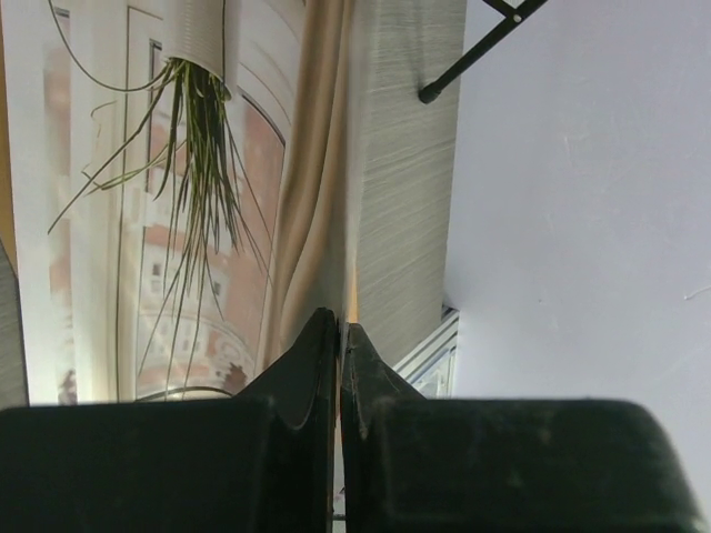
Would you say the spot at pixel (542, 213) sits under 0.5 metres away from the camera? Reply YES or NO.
NO.

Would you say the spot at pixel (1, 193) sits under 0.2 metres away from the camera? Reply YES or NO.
NO.

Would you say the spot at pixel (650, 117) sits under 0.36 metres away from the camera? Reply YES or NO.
NO.

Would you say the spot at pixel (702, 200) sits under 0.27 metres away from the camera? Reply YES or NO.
NO.

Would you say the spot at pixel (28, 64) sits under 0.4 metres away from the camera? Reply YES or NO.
YES.

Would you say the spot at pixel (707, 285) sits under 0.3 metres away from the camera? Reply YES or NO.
NO.

